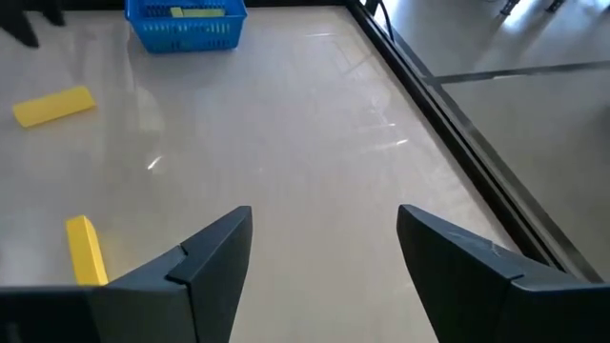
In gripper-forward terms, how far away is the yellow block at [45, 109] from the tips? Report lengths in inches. 9.5
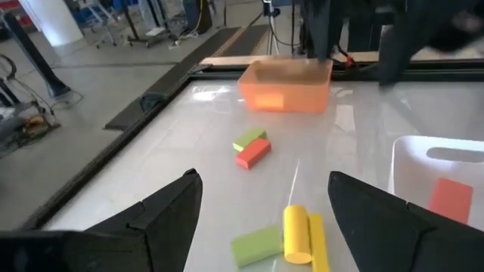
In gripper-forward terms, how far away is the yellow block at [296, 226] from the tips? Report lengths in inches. 5.3
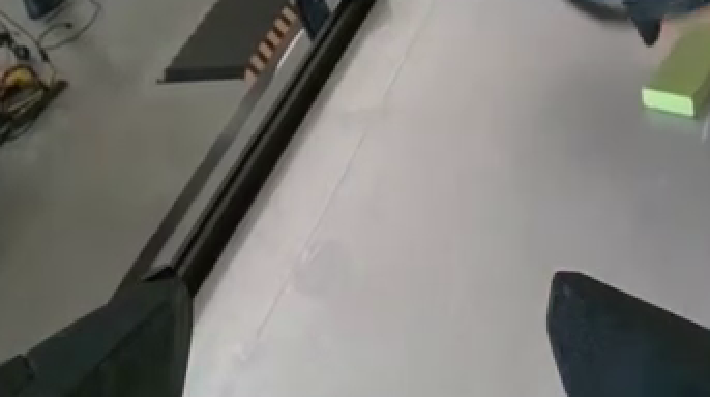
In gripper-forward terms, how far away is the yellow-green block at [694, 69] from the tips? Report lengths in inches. 11.1
